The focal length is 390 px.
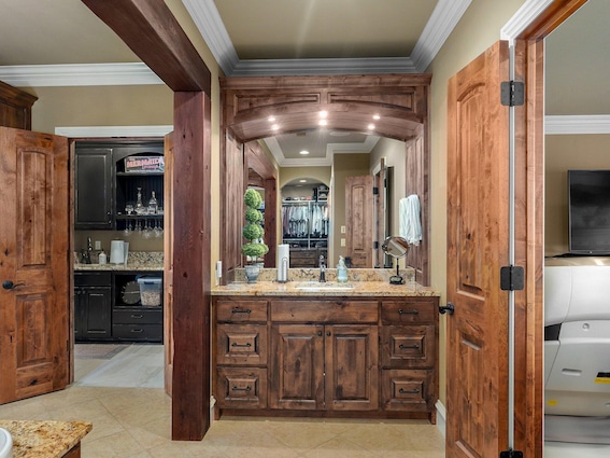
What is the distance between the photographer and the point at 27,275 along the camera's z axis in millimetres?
3094

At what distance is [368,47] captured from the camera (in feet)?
9.71

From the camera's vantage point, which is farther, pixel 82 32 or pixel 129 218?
pixel 129 218

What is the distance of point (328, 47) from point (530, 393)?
257 cm

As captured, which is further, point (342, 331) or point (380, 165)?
point (380, 165)

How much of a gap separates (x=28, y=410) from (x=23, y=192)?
66.2 inches

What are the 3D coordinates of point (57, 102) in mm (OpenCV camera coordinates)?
(-2268, -1154, 3515)

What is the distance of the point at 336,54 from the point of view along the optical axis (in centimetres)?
305

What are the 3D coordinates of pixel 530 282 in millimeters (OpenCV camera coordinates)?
(992, 236, 1699)

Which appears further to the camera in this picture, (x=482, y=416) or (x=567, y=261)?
(x=567, y=261)

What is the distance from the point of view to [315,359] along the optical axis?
276 cm

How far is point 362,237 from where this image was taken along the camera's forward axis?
3.48 metres

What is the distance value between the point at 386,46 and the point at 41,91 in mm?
3085

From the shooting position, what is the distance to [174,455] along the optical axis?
2354 mm

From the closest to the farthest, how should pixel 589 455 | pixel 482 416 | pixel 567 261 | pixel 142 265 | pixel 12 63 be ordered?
pixel 482 416, pixel 589 455, pixel 567 261, pixel 12 63, pixel 142 265

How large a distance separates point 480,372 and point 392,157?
2083 millimetres

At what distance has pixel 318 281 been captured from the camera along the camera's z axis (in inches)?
132

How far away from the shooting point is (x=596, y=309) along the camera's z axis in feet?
7.34

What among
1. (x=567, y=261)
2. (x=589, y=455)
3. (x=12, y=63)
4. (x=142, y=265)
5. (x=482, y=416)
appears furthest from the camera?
(x=142, y=265)

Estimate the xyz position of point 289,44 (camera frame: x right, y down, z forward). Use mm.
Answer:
(-113, -1381, 2892)

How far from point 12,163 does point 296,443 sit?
298 centimetres

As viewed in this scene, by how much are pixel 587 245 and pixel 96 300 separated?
5145mm

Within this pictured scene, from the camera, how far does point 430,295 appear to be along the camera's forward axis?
276cm
